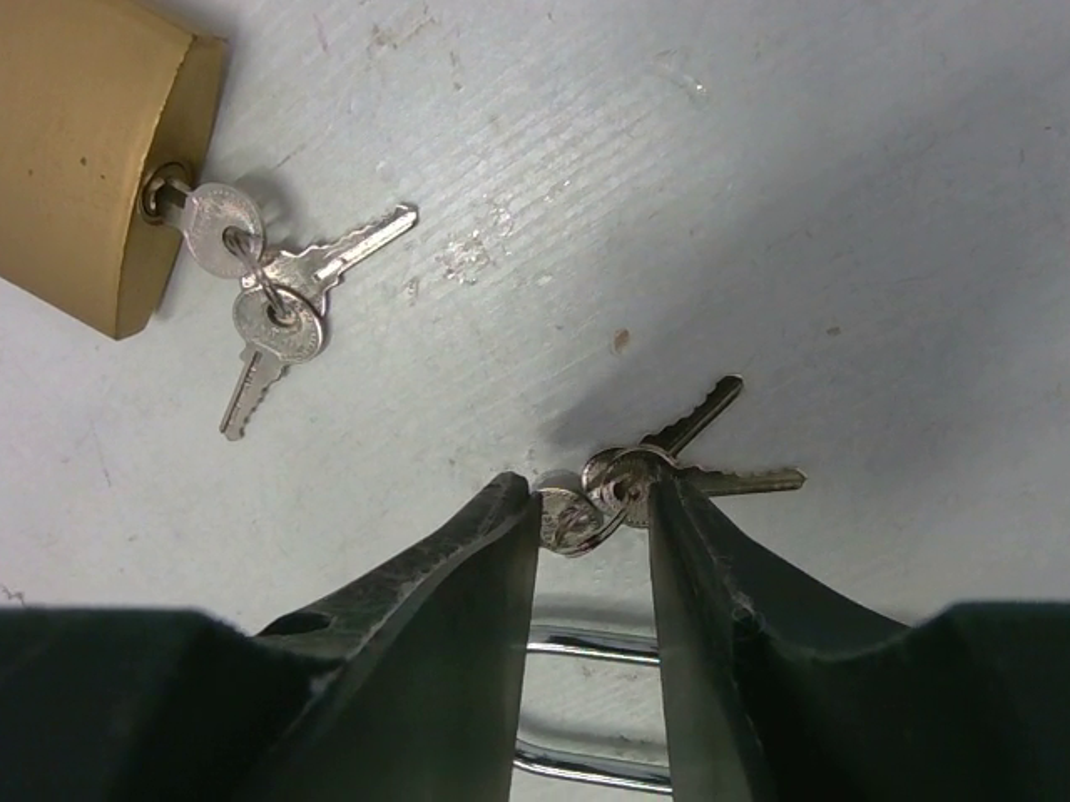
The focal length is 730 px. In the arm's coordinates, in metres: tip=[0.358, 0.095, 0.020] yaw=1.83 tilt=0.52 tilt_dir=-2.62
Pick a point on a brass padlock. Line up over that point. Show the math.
Brass padlock: at (61, 91)
Going straight down, the gripper lands at: (599, 462)
Gap right in the picture ≈ -0.098 m
Gap up in the picture ≈ 0.076 m
Picture right, in the arm's axes = (cos(yaw), sin(yaw)) = (cos(1.83), sin(1.83)) = (-0.256, 0.967)
Picture up, in the arm's axes = (-sin(yaw), cos(yaw)) = (-0.967, -0.256)
Move = gap right × picture right + gap up × picture up = -0.098 × (-0.256, 0.967) + 0.076 × (-0.967, -0.256) = (-0.048, -0.114) m
Target = tip + move = (0.358, 0.095) + (-0.048, -0.114) = (0.310, -0.019) m
Length of the move = √((-0.048)² + (-0.114)²) = 0.124 m
Lined up before moving (within 0.02 m)? 0.124 ≥ 0.02, so no
